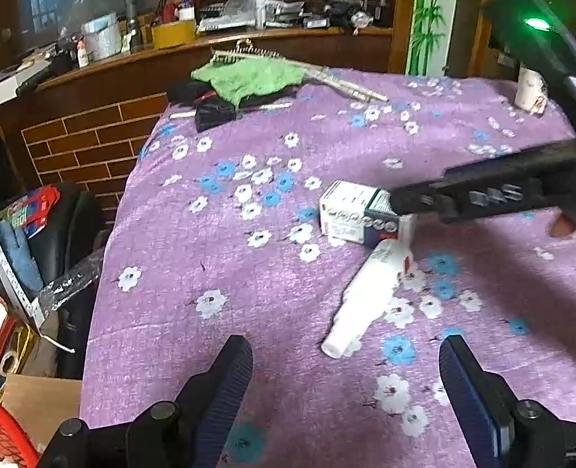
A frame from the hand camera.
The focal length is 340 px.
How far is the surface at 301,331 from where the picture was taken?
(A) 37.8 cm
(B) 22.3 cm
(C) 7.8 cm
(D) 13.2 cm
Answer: (B) 22.3 cm
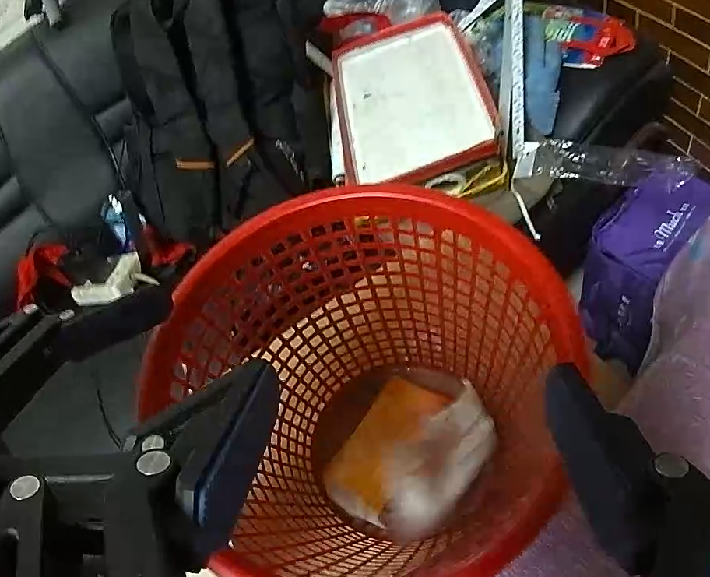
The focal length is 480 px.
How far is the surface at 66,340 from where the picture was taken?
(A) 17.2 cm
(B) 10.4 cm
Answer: (A) 17.2 cm
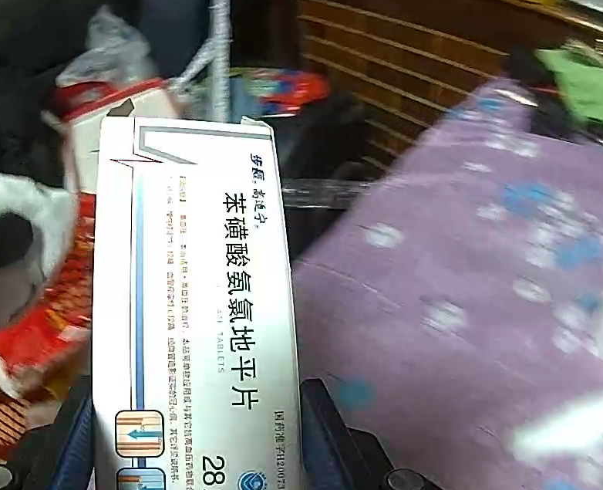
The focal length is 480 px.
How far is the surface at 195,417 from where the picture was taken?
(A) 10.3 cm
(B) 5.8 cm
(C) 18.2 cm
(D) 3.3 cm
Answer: (A) 10.3 cm
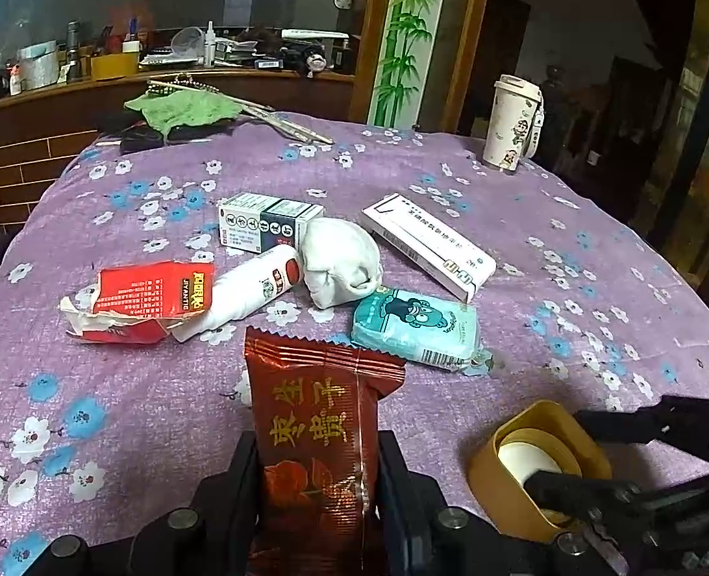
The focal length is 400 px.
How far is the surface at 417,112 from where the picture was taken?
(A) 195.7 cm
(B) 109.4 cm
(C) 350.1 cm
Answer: (B) 109.4 cm
